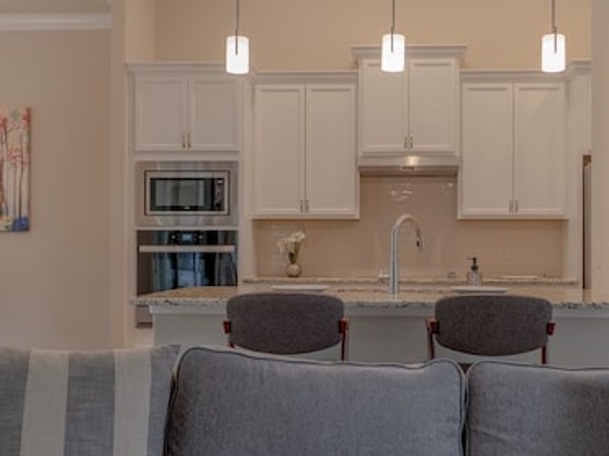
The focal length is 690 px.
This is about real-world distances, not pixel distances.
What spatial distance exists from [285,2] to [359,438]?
15.1 feet

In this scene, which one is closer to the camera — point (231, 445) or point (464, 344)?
point (231, 445)

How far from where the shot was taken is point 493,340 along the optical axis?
251 centimetres

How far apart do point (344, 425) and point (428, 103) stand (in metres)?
3.72

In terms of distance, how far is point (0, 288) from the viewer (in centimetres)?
567

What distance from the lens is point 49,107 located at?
5.67m

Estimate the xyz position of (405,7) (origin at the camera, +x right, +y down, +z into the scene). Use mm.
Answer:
(787, -1717, 5326)

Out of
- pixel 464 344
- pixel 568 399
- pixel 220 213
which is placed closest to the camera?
pixel 568 399

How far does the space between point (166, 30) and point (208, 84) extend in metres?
0.93

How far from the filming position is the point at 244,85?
4.93 m

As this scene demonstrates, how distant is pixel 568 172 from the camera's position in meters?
4.71

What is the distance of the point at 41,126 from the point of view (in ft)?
18.6

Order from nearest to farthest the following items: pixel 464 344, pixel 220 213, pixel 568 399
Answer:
pixel 568 399
pixel 464 344
pixel 220 213

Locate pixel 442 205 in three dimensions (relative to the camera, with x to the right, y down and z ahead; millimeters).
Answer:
(1082, -179, 5286)

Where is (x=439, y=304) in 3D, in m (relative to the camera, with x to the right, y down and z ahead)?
(0.52, 0.29, 2.57)

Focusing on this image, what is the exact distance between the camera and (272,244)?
5368mm

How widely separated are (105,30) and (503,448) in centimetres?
506

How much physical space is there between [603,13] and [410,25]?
2.17 meters

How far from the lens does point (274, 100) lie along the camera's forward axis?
504cm

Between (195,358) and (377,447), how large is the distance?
45 cm

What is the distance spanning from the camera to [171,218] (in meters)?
4.85

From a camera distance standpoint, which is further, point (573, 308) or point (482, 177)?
point (482, 177)

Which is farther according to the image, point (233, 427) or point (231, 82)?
point (231, 82)
